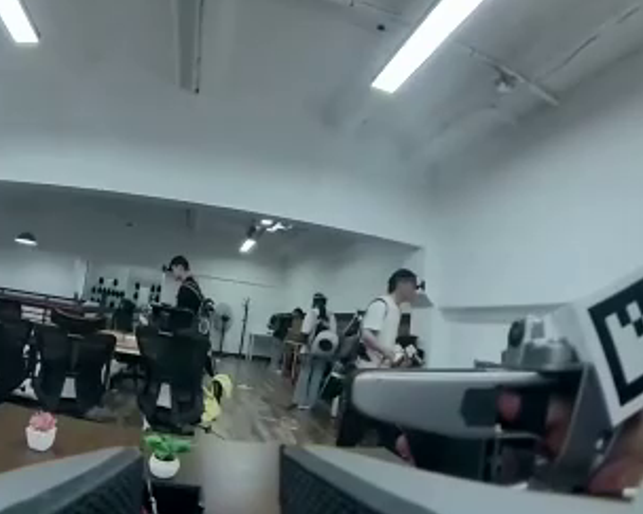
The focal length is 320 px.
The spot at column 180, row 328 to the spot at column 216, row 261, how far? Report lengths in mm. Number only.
3150
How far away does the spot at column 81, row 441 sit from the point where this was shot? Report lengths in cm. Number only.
53.7
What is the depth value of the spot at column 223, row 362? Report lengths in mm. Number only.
4914
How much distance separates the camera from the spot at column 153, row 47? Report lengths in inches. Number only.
99.3
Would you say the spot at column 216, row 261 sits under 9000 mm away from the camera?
Yes
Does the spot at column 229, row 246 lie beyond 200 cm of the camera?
Yes
